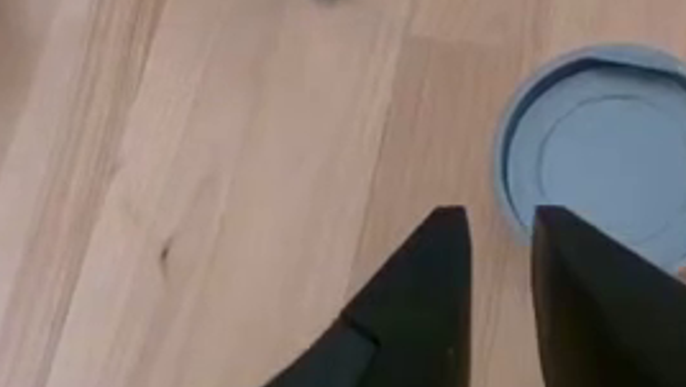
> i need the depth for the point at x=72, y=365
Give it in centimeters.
I'd estimate 28.6cm.
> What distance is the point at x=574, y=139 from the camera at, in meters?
It's roughly 0.220m from the lens.
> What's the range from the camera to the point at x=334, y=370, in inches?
Around 2.6in.
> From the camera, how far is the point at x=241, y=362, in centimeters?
The point at x=241, y=362 sits about 26.5cm away.
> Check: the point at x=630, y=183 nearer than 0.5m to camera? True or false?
True
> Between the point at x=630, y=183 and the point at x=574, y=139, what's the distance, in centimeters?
Around 1.9cm, point to point.
